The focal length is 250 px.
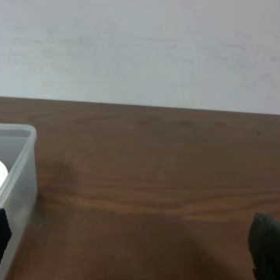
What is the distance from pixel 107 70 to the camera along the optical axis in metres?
0.565

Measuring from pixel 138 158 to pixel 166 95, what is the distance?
22.5 centimetres

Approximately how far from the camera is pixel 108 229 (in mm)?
300

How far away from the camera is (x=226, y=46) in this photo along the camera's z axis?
539 millimetres

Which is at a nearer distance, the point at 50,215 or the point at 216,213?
the point at 50,215

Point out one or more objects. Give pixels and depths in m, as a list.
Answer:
- pale wall (151, 47): 0.540 m

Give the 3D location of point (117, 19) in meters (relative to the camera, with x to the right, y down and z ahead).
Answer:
(-0.047, -0.246, 0.511)

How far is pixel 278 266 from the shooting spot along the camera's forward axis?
3.26 inches

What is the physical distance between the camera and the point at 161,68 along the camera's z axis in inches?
22.20

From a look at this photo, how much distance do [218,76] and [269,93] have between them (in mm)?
129

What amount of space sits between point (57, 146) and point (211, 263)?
30.3 cm

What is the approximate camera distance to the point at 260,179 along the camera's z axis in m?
0.405

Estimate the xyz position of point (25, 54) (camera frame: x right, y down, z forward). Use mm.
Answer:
(-256, -192, 546)

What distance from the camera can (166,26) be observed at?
519 mm

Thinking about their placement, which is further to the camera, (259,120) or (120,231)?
(259,120)

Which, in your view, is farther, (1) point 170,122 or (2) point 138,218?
(1) point 170,122

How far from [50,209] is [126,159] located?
0.152 metres

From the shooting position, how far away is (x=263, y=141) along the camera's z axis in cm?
50.5
